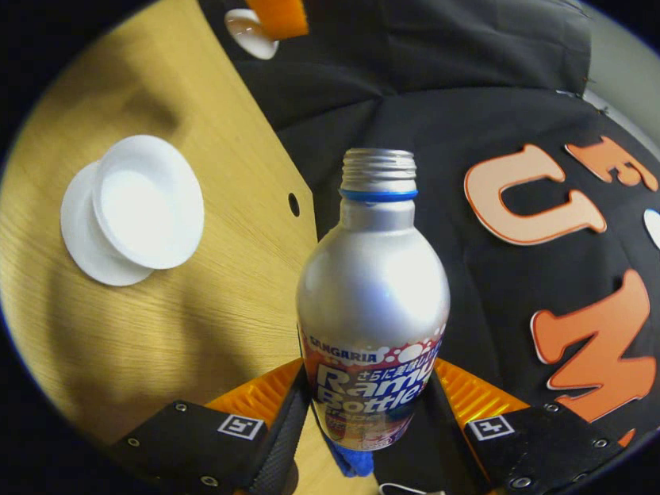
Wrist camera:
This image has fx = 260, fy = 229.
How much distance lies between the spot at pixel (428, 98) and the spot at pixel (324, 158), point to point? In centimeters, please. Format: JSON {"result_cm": 32.8}
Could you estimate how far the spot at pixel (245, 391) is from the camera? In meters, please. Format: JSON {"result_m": 0.097}
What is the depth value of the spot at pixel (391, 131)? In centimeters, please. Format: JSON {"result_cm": 54.7}
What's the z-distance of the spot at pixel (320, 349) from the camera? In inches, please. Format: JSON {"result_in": 3.4}
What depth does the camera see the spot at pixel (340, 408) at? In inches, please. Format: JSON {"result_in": 3.7}
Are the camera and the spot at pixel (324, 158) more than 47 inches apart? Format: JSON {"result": false}
